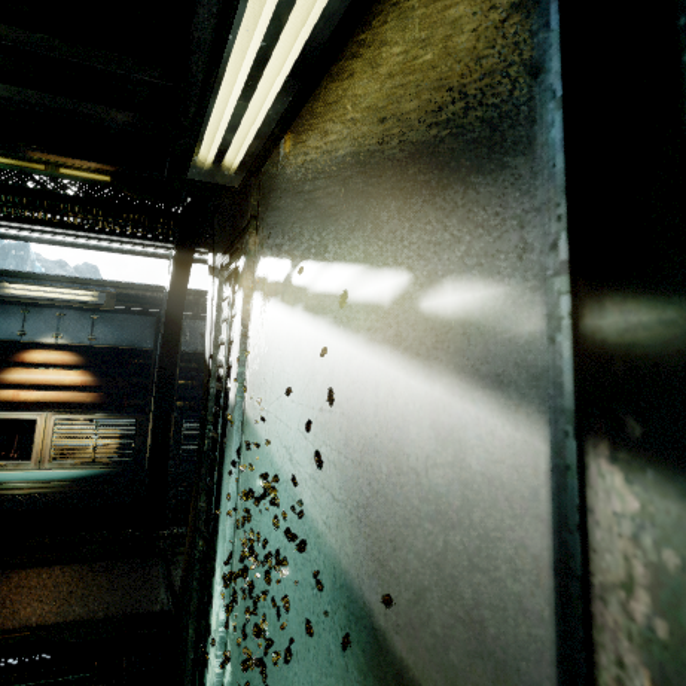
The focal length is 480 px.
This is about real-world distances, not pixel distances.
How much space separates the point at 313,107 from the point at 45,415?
8.26m

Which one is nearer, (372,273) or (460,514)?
(460,514)

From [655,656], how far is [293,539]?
0.68 meters

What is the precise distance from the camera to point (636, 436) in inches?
18.8

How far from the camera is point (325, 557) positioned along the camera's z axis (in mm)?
1130

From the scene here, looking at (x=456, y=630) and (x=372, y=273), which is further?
(x=372, y=273)

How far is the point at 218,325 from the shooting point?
269cm

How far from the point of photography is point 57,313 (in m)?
7.92

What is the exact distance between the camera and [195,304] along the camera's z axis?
8.67 meters

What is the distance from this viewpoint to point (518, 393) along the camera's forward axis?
615 millimetres

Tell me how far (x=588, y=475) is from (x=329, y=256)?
840 mm

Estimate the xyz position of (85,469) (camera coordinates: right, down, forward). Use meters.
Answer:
(-4.31, 2.08, 8.02)

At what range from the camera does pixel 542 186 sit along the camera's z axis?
1.93 feet

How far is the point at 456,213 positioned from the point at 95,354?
8.76 metres

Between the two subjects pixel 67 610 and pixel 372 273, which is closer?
pixel 372 273

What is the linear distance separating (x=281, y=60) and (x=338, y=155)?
37cm

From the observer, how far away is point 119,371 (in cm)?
851

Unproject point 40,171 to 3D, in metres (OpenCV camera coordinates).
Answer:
(-3.86, -2.18, 5.69)

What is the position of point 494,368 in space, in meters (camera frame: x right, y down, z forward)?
(0.20, 0.03, 0.65)

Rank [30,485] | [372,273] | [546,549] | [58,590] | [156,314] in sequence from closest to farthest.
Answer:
1. [546,549]
2. [372,273]
3. [58,590]
4. [30,485]
5. [156,314]

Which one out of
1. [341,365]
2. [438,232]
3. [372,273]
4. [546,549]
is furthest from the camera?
[341,365]

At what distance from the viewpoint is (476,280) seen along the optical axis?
694 millimetres

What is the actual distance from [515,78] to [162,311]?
8.14m
